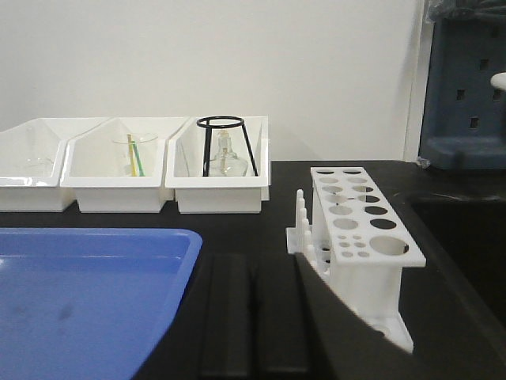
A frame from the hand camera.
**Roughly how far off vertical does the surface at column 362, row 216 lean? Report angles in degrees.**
86°

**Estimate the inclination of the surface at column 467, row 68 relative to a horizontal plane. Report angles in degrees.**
90°

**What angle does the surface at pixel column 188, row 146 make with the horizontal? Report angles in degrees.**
88°

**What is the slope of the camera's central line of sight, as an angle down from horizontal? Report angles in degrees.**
22°

